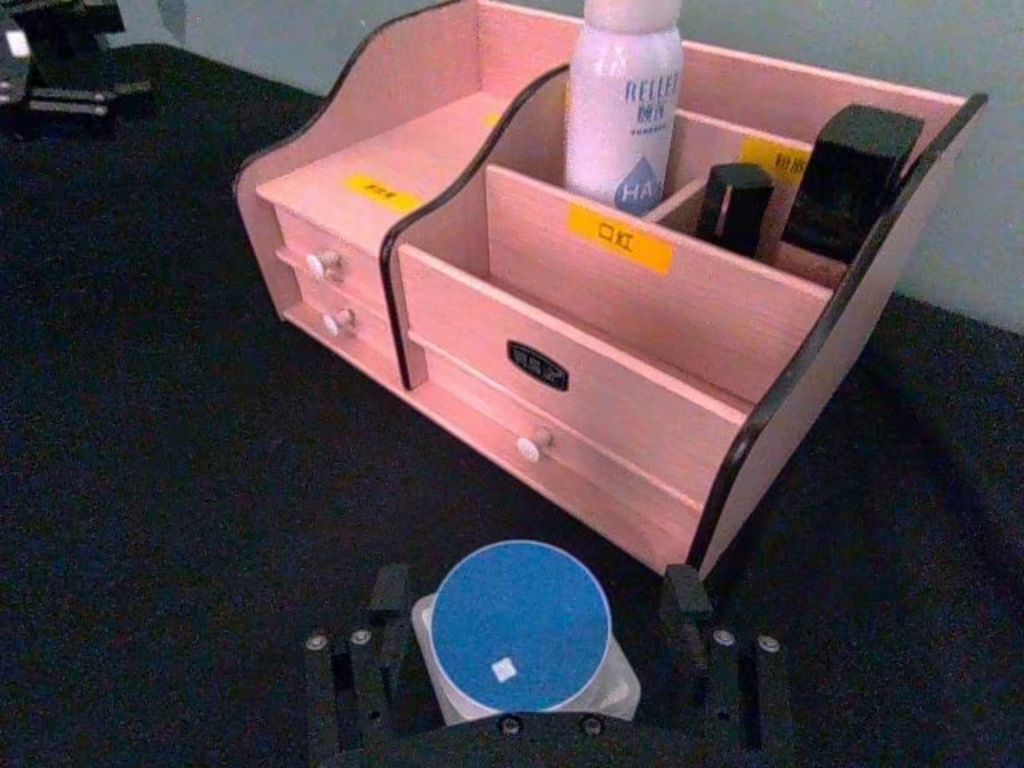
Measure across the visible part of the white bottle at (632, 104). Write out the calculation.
True size ≈ 4.1 cm
Edge pixels: (570, 98), (674, 109)
Size in pixels = √((674 - 570)² + (109 - 98)²) = 105 px
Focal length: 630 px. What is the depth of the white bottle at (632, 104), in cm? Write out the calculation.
Distance from the camera = focal length · true size / size in pixels = 630 · 4.1 / 105 = 24.6 cm
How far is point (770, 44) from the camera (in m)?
0.361
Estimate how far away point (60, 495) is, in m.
0.291
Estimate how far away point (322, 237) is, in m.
0.311
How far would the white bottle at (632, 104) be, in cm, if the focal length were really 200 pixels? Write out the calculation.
Distance from the camera = focal length · true size / size in pixels = 200 · 4.1 / 105 = 7.8 cm
